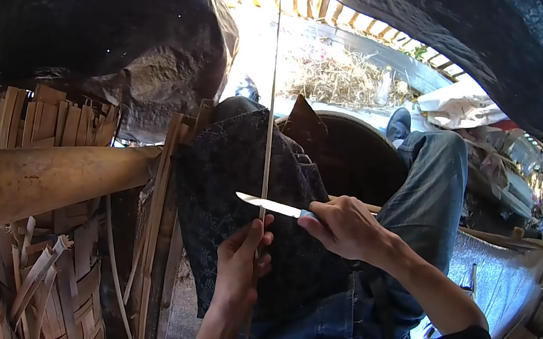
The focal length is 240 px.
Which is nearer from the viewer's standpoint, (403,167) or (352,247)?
(352,247)

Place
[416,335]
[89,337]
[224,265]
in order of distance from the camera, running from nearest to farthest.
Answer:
[224,265] → [89,337] → [416,335]

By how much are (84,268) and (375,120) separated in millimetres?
1104

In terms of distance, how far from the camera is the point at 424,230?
1.132ft

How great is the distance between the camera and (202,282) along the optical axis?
1.171 feet

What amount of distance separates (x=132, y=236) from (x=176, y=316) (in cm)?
23.6

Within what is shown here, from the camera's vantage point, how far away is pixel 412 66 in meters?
0.904

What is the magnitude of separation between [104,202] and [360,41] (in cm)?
113.5

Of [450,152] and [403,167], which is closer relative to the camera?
[450,152]

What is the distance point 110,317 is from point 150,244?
0.360m

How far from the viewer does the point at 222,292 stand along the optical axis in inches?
10.31

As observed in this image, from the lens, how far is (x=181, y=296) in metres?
0.482

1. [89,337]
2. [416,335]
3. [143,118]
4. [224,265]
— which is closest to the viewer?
[224,265]

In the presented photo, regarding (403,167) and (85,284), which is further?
(403,167)

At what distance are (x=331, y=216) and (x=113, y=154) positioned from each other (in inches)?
13.06

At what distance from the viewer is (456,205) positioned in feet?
1.136

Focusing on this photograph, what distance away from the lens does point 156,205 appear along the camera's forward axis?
0.451 m

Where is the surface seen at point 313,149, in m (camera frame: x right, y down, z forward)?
(0.107, -0.051, 0.601)

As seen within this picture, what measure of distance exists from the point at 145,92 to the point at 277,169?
0.504m

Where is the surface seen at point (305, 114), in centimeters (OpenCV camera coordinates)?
(8.8, -13.8, 59.0)

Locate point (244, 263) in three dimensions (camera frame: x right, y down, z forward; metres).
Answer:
(-0.031, 0.114, 0.272)

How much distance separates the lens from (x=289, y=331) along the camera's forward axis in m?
0.285

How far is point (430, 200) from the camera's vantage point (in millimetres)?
368
